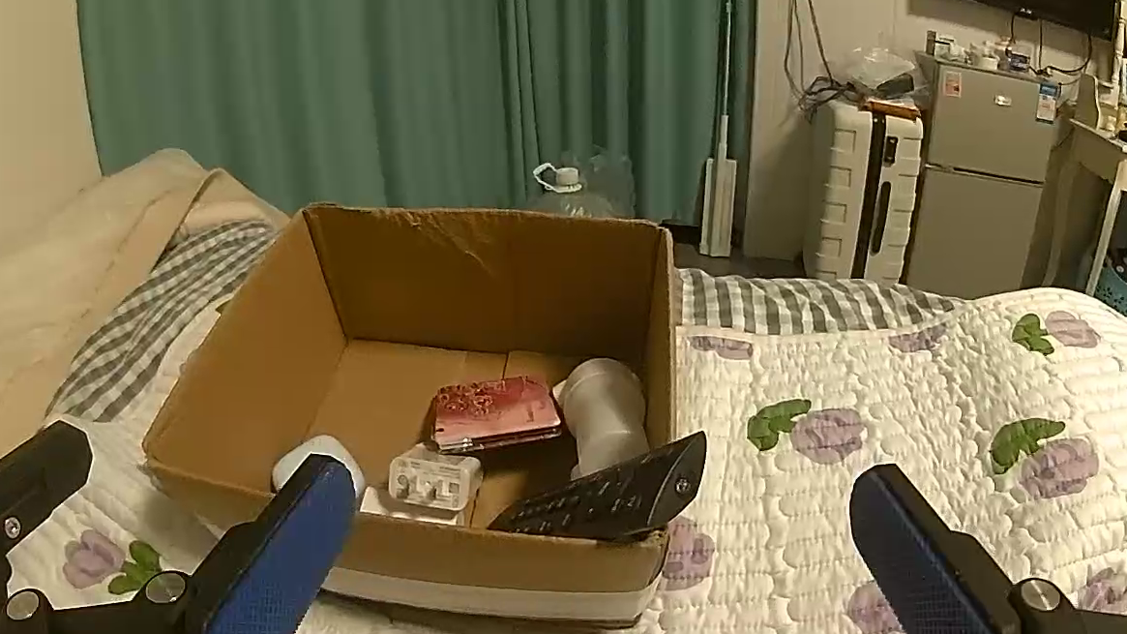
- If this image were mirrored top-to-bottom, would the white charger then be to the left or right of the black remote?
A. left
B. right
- A
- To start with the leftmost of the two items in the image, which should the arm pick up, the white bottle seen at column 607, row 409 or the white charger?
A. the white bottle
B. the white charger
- B
